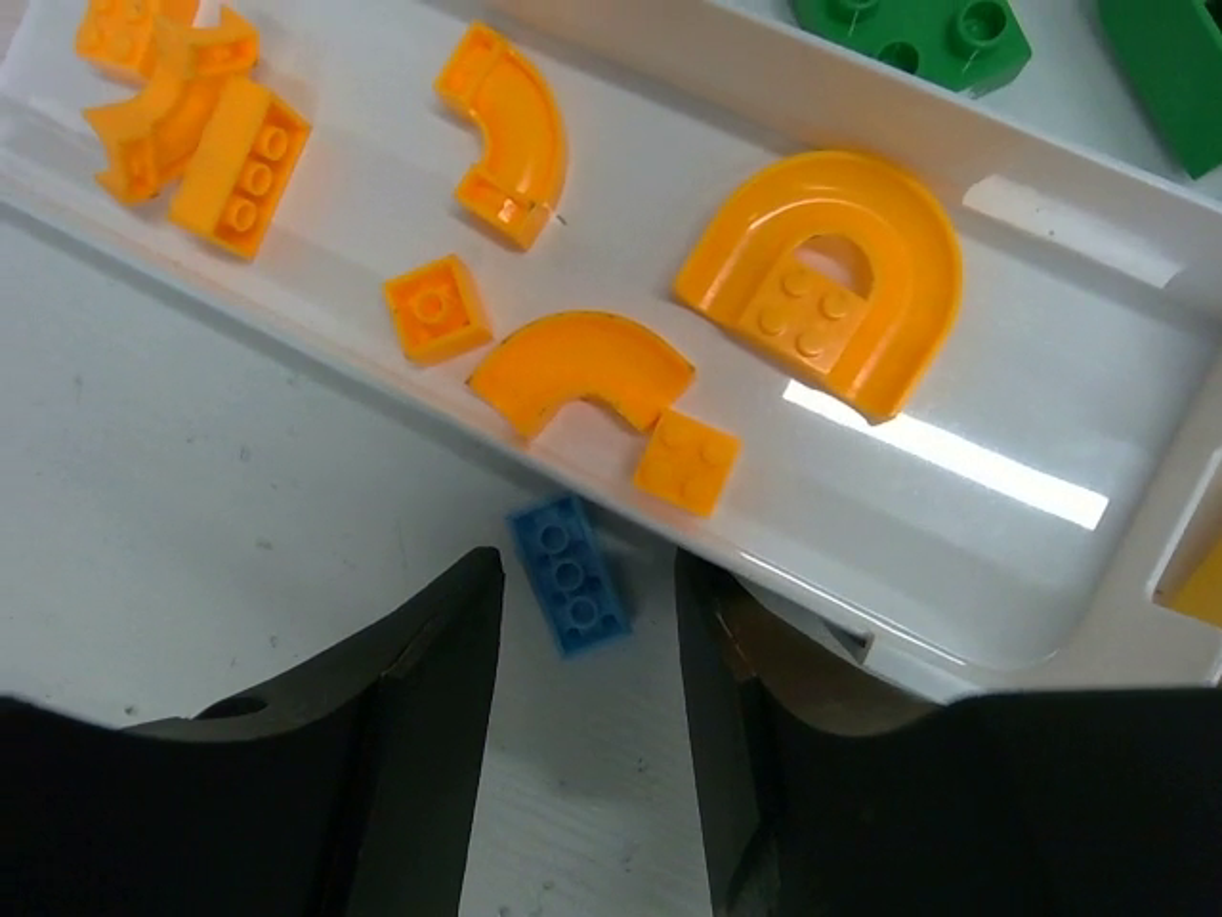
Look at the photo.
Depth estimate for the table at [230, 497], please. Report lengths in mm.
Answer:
164 mm
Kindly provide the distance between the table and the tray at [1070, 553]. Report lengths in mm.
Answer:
172 mm
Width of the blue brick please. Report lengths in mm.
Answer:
16 mm
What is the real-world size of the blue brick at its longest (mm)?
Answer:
31 mm
